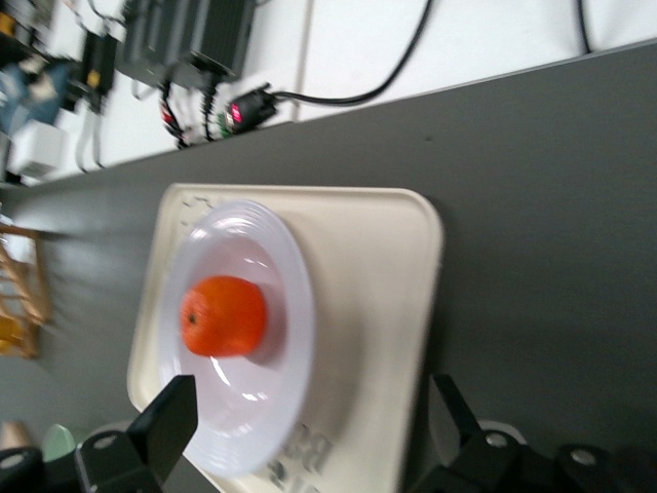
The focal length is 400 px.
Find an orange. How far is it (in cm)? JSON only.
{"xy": [222, 310], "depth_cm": 30.2}
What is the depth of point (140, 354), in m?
0.484
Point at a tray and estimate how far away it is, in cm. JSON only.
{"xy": [371, 241], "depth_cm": 28.0}
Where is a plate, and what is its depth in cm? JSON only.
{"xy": [252, 394], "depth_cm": 34.6}
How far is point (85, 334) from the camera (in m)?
0.637
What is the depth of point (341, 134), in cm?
31.9
